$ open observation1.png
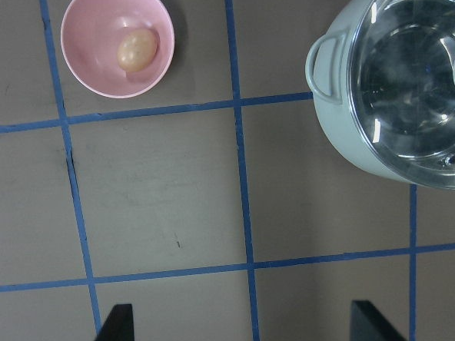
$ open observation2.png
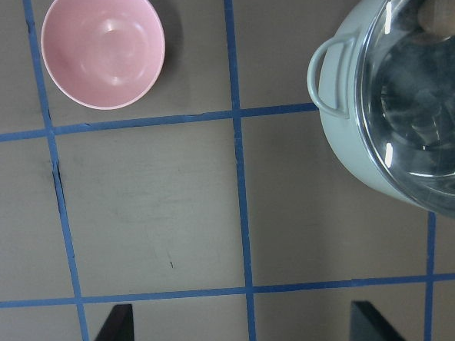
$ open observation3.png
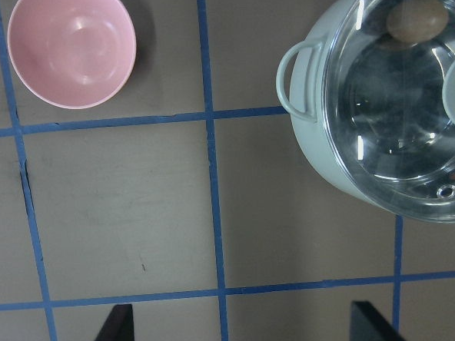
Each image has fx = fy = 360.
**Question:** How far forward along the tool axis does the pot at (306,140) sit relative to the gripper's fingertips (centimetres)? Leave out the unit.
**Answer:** 22.1

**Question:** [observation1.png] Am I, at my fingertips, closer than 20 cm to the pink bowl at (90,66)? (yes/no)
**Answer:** No

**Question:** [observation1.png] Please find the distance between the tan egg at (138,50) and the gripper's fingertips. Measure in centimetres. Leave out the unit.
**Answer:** 36.5

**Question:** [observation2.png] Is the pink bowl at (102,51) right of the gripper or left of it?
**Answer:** left

